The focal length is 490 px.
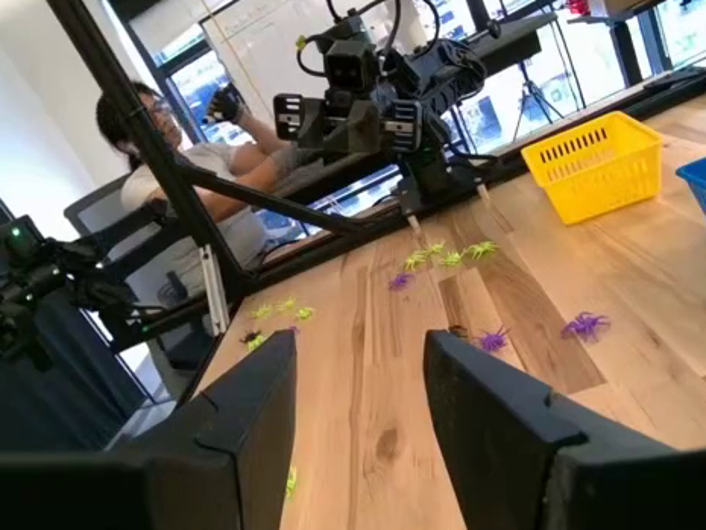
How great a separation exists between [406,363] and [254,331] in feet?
0.95

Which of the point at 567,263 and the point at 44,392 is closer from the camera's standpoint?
the point at 567,263

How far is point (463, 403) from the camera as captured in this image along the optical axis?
85mm

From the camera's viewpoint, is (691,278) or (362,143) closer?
(691,278)

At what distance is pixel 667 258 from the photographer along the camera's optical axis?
0.41m

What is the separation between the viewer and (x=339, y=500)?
33.7 centimetres

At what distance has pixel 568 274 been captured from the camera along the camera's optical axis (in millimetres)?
452

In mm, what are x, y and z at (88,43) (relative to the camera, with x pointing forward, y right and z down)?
(674, -377, -316)

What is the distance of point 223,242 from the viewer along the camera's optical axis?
808 millimetres

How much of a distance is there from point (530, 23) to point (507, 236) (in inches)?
28.34

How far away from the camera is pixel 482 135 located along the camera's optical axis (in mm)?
2925

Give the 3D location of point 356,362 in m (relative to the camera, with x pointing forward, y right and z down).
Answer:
(0.484, 0.002, 0.095)

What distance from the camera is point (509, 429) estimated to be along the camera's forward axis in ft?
0.23

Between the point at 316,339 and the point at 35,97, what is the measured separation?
8.746 ft

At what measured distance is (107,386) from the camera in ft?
7.42

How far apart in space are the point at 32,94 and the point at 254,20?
4.040ft

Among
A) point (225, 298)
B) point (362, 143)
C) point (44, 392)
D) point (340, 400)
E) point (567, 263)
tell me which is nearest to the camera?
point (340, 400)

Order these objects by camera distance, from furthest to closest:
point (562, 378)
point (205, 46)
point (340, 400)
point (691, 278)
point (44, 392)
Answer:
1. point (205, 46)
2. point (44, 392)
3. point (340, 400)
4. point (691, 278)
5. point (562, 378)

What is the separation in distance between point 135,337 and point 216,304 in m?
0.21

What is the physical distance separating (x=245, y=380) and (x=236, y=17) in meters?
3.02

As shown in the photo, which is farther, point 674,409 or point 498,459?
point 674,409

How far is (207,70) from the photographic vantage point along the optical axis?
9.814 ft

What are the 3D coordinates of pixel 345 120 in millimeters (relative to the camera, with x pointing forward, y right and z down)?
(572, -9, -167)
